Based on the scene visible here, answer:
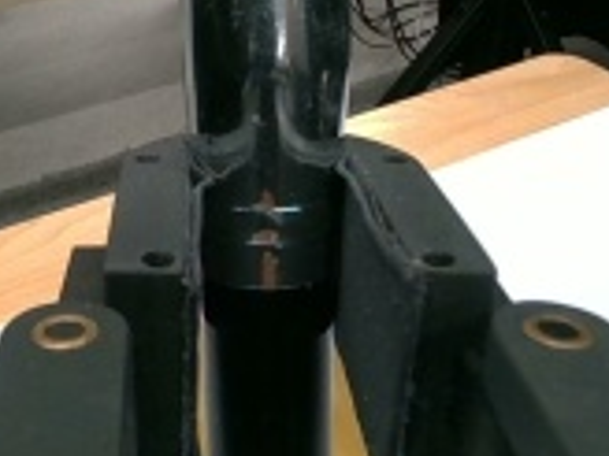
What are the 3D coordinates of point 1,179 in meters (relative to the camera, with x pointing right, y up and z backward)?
(-0.585, 0.091, -1.491)

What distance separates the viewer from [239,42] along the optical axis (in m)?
0.091

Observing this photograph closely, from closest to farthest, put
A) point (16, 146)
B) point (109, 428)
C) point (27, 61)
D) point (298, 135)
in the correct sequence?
point (109, 428), point (298, 135), point (16, 146), point (27, 61)

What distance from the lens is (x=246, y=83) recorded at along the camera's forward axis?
0.092m

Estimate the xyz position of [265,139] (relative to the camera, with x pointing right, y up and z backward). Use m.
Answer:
(-0.005, 0.010, -0.094)

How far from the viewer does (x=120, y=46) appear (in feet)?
6.314

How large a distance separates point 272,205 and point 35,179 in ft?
4.910

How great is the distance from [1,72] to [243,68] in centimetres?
188.9

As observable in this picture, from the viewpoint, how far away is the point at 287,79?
9.3 cm

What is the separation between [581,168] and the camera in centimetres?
48.7

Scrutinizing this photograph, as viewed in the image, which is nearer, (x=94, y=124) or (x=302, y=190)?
(x=302, y=190)

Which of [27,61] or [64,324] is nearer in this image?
[64,324]

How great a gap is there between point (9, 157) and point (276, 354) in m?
1.575

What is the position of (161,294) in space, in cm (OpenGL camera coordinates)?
(-1.4, -0.6, -7.6)

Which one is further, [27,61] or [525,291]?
[27,61]

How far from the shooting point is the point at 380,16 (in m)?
1.989

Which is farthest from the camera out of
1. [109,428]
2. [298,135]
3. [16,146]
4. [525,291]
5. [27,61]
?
[27,61]

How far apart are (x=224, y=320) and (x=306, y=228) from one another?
1.5 cm

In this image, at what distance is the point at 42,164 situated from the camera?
1534 millimetres

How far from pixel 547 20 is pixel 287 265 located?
5.098 feet

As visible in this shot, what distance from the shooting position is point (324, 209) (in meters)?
0.098

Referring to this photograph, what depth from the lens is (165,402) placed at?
0.257 ft

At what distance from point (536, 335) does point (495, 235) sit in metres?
0.371
